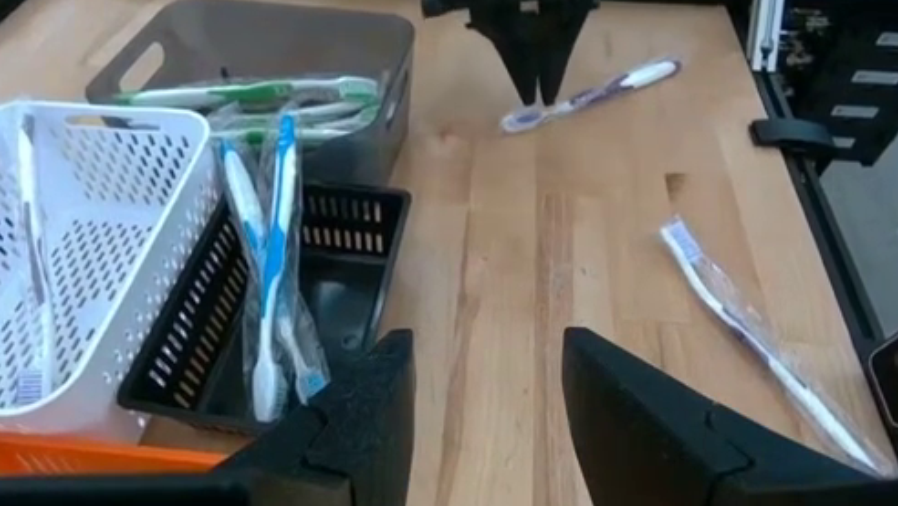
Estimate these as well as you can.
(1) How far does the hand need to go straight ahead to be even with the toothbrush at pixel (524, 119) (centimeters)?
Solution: 38.3 centimetres ahead.
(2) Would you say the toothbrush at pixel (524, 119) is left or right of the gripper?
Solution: Right, as far as I can tell.
